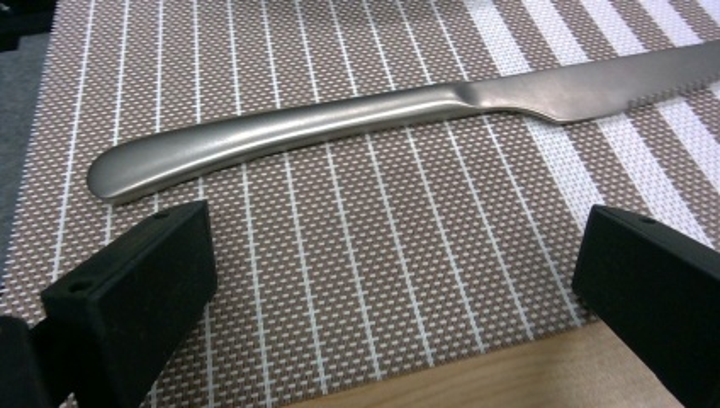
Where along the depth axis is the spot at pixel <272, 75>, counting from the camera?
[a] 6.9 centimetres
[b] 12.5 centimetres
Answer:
[b]
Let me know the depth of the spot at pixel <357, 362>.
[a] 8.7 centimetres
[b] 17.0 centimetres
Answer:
[a]
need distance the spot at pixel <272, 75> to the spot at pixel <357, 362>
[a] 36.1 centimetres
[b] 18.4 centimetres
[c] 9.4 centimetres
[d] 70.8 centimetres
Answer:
[c]
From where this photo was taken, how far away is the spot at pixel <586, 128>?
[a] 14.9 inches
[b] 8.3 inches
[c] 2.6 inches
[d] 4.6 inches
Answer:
[d]
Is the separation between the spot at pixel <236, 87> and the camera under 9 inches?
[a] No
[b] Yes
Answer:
[b]
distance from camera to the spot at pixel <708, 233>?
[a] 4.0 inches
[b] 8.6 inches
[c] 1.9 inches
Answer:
[a]
